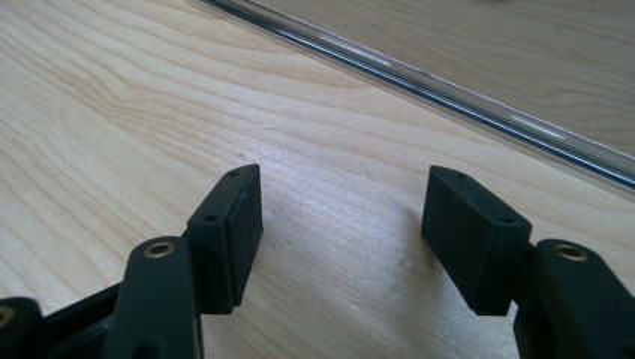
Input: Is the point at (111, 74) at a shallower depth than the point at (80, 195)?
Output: No.
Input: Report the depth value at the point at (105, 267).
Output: 0.104 metres.
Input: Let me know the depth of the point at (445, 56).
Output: 0.152 metres.
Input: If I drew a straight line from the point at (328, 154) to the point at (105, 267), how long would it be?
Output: 0.084 metres.
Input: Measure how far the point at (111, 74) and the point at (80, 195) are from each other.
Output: 0.061 metres.
